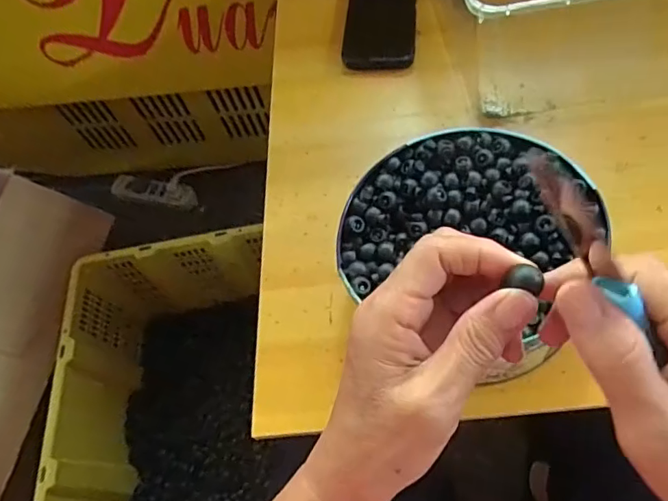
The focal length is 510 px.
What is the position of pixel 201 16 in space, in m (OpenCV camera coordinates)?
(-0.189, -0.344, 0.771)

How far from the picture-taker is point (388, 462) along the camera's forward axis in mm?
211

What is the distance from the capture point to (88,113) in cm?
105.5

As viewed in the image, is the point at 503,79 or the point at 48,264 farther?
the point at 48,264

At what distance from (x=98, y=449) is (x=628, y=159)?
31.57 inches

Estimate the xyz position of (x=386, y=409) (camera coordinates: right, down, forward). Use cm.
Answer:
(2.3, 6.5, 20.8)

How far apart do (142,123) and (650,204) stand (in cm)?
95.1

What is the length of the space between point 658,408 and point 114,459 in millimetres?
830

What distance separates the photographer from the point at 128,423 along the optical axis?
34.66 inches

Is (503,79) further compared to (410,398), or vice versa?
(503,79)

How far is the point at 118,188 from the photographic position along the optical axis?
3.850 feet

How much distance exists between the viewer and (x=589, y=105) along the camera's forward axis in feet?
1.561

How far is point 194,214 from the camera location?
1.169 meters

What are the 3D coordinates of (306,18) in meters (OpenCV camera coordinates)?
(-0.029, -0.268, 0.592)

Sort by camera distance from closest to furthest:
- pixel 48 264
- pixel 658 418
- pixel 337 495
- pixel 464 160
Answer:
pixel 658 418
pixel 337 495
pixel 464 160
pixel 48 264

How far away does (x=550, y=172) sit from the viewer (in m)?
0.367

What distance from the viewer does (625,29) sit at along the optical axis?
539 mm

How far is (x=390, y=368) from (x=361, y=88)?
0.394 m

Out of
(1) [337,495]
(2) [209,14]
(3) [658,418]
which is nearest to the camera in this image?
(3) [658,418]

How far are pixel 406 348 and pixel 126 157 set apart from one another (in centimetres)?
111.6

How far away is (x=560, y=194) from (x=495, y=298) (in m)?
0.189

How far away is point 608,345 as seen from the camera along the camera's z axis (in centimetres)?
18.3
